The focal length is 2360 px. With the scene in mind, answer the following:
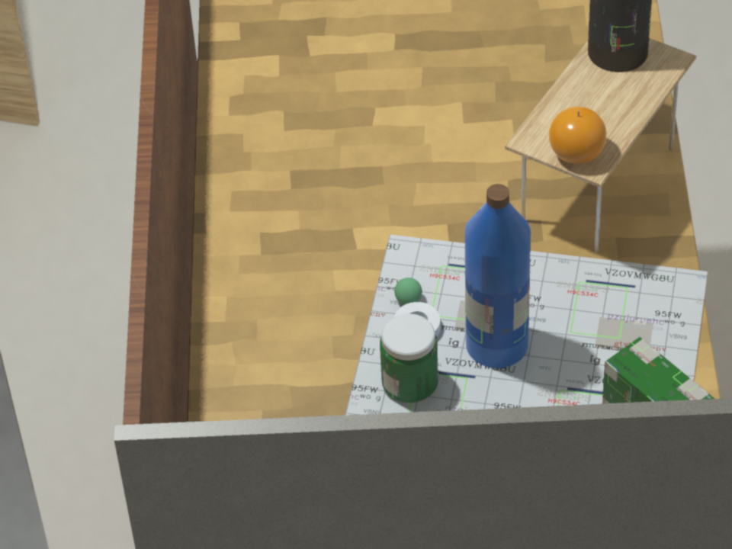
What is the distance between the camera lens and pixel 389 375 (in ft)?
10.535

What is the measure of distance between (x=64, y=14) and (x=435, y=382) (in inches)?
85.98

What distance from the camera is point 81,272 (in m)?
4.660

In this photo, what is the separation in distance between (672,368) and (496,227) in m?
0.298

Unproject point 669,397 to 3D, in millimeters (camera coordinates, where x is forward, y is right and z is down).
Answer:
(2973, 383, 155)

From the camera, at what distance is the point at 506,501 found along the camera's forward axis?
2593 millimetres

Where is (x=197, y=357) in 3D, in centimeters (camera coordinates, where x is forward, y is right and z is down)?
(331.6, -23.6, 11.6)

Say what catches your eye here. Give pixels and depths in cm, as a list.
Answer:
- jar [409,358]: 317.1 cm
- ball [408,290]: 333.2 cm

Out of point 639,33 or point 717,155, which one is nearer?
point 639,33

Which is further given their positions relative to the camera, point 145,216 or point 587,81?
point 587,81

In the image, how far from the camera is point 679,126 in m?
4.861

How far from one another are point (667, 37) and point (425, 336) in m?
2.026

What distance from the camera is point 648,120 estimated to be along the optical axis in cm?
334.3

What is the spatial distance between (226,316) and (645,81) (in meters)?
0.690

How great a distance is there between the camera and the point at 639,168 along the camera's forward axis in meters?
3.523

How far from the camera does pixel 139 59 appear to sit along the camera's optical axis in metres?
5.055

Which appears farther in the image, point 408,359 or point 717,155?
point 717,155

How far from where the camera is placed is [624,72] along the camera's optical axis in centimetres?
340.7
